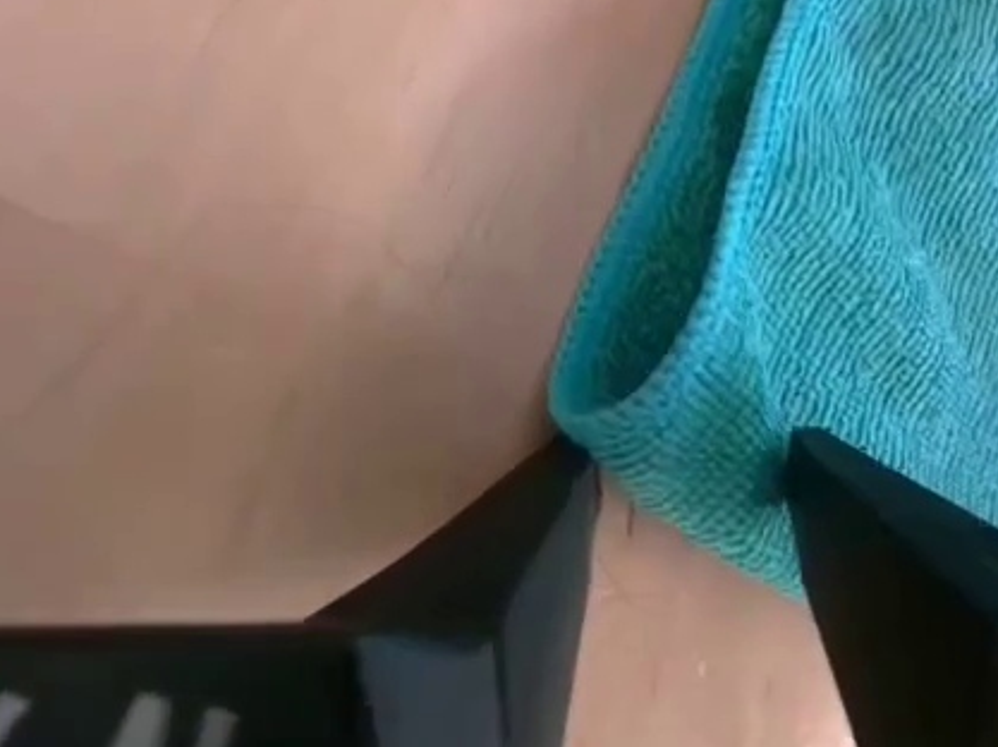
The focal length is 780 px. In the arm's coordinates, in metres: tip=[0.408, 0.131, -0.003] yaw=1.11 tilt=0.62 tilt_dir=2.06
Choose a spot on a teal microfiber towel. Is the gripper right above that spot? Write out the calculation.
Teal microfiber towel: pixel (989, 245)
Going straight down, the gripper lands at: (692, 460)
Offset right in the picture ≈ 0.064 m
Offset up in the picture ≈ 0.038 m
Picture right, in the arm's axes = (cos(yaw), sin(yaw)) = (cos(1.11), sin(1.11)) = (0.445, 0.896)
Picture up, in the arm's axes = (-sin(yaw), cos(yaw)) = (-0.896, 0.445)
Move = offset right × picture right + offset up × picture up = 0.064 × (0.445, 0.896) + 0.038 × (-0.896, 0.445) = (-0.006, 0.074) m
Target = tip + move = (0.408, 0.131) + (-0.006, 0.074) = (0.402, 0.205) m
Distance to move = √((-0.006)² + 0.074²) = 0.074 m
Lined up (within 0.02 m)? 0.074 ≥ 0.02, so no
